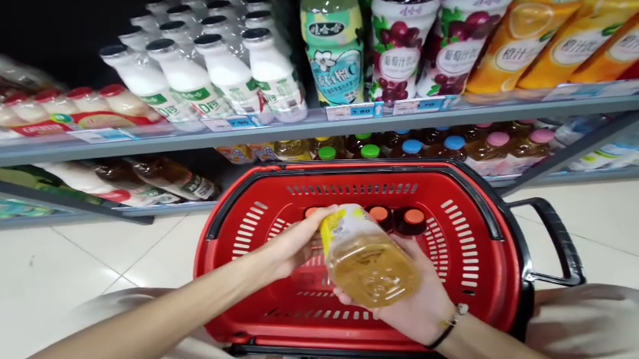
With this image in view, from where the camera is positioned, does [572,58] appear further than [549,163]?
No

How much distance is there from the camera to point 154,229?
886 mm

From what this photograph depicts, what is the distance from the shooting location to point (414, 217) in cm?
50.3

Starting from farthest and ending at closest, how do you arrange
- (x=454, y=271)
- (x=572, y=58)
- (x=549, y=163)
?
(x=549, y=163) > (x=454, y=271) > (x=572, y=58)

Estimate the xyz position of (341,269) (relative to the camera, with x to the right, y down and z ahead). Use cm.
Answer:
(2.1, 10.9, 22.2)

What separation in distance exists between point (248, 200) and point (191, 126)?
20.5cm

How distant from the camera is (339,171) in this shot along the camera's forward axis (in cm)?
47.7

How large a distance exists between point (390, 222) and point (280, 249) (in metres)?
0.348

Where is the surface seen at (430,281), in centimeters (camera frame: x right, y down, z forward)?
(11.0, 13.4, 23.2)

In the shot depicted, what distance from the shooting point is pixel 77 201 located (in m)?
0.748

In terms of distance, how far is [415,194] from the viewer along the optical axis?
536 millimetres

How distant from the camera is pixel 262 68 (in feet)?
0.940

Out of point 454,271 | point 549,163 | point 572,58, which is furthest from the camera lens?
point 549,163

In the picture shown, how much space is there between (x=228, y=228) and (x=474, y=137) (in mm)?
594

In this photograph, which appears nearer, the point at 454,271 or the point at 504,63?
the point at 504,63

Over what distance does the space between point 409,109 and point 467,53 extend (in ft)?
0.331

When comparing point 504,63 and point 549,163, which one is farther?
point 549,163

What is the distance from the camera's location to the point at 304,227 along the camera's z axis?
1.021ft

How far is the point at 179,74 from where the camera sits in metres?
0.295

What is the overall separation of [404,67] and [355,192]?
0.343 metres

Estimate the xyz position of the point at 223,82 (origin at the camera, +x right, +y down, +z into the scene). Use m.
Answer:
(-0.111, -0.150, 0.300)

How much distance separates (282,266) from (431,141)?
0.489 m

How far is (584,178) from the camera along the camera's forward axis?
1.968 ft
